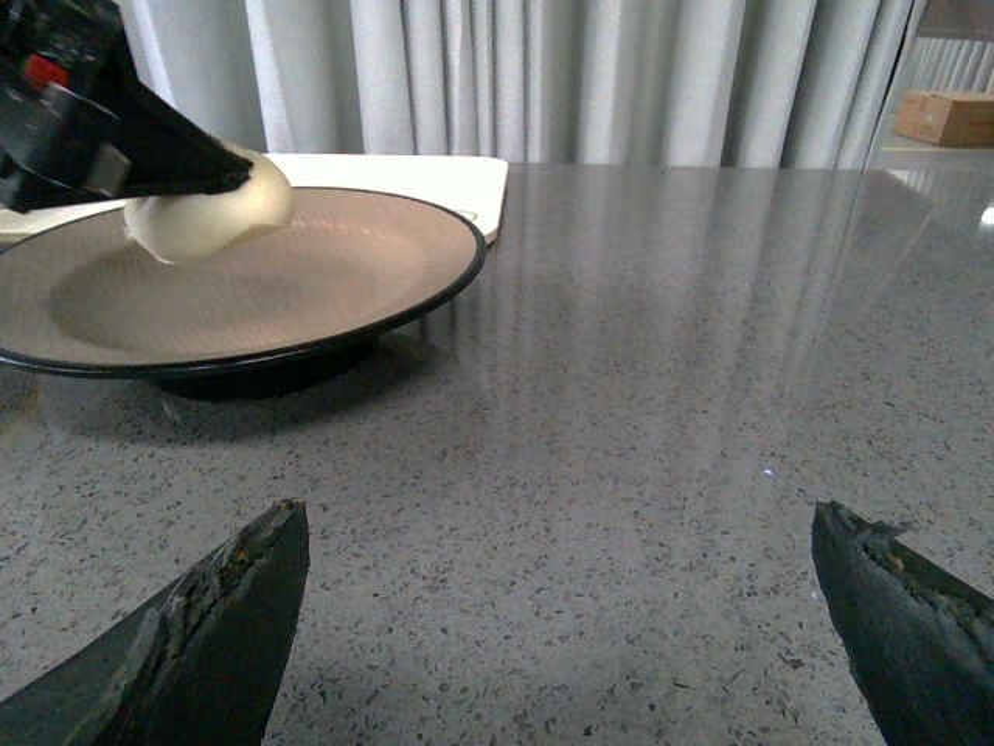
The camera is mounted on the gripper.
Current distance from fingertips to the plate at 361,263? Tell me briefly.
The gap from the gripper tips to the plate at 361,263 is around 0.265 m.
